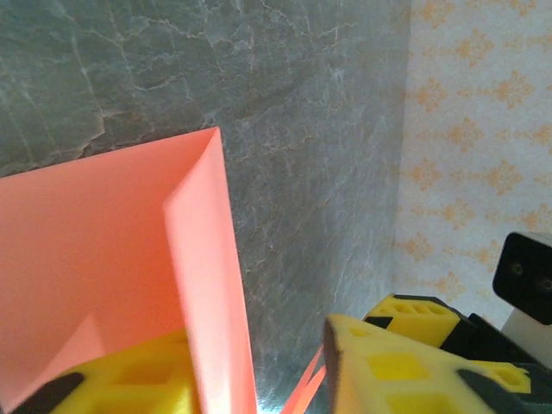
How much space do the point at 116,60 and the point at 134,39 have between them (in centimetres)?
1.1

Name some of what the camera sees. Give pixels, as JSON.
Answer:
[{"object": "paper", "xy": [203, 277]}]

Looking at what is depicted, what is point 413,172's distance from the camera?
63.2 centimetres

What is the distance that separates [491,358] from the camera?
0.624 feet

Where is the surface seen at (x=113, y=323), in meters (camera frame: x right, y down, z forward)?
(-0.047, 0.035, 0.100)

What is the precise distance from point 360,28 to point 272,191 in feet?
0.680

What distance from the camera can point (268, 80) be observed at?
0.570ft

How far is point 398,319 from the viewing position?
7.51 inches

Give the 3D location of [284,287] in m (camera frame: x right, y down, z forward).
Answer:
(0.008, 0.051, 0.215)

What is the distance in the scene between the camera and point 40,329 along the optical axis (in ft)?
0.275

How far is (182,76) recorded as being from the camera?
12.1cm

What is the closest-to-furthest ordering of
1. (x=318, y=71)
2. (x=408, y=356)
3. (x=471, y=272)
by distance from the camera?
(x=408, y=356) < (x=318, y=71) < (x=471, y=272)

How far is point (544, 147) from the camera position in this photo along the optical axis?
0.534 m

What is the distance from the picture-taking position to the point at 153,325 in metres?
0.113

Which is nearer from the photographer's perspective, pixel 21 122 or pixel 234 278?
pixel 21 122

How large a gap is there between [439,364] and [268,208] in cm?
13.1

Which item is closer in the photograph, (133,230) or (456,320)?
(133,230)

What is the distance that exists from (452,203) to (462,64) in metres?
0.240
